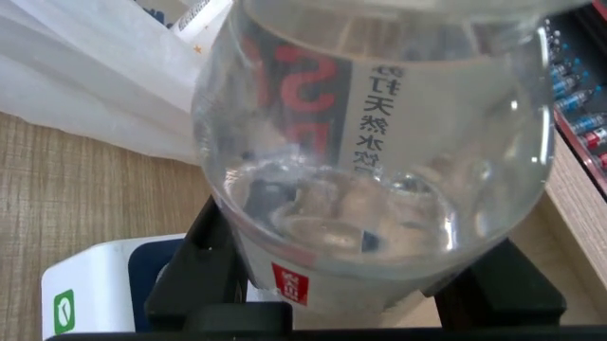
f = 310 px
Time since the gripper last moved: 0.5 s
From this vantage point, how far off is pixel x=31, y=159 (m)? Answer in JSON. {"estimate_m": 0.175}
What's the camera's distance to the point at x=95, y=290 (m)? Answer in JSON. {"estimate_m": 0.137}
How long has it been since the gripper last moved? It has been 0.5 s since the gripper last moved.
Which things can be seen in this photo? A clear bottle with printed writing, black gripper fingers, a white and dark blue item with a green mark, some white translucent material and a wood-look surface.
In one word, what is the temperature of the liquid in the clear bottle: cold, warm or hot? Unknown
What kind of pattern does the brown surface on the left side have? Wood grain
